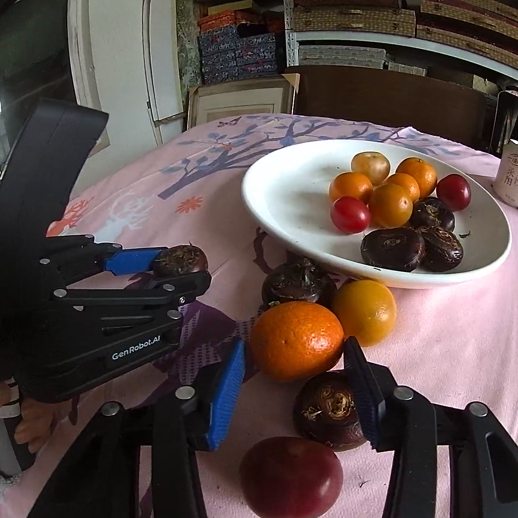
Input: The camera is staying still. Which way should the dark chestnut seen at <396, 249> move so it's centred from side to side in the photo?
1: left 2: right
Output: 1: left
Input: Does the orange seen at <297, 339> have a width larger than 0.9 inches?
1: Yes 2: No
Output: 1: Yes
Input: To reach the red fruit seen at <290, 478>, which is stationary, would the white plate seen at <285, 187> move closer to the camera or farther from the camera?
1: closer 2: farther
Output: 1: closer
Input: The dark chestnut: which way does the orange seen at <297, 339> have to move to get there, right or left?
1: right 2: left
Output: 1: right
